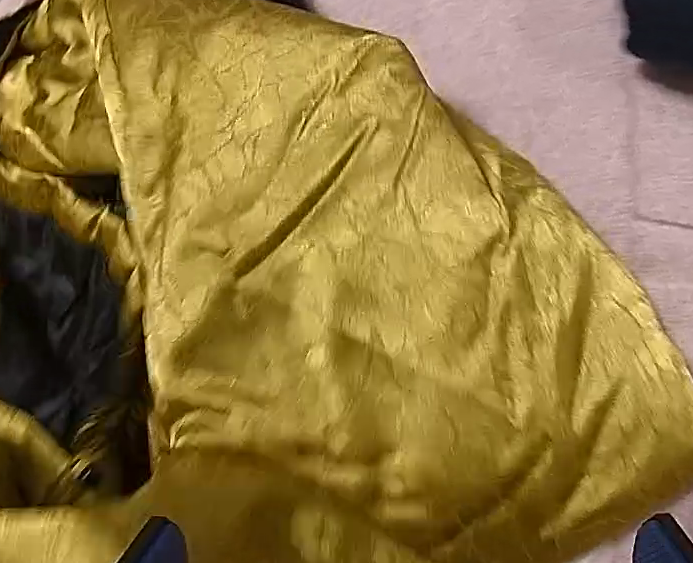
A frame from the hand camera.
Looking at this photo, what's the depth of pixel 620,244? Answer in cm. Around 18.2cm.
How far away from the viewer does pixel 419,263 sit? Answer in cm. Close to 17.7cm.
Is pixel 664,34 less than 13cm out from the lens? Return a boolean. False
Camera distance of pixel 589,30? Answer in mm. Maybe 195mm.
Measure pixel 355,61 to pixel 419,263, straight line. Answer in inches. Just about 2.7in.
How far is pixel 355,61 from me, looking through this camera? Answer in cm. Roughly 18.8cm from the viewpoint.
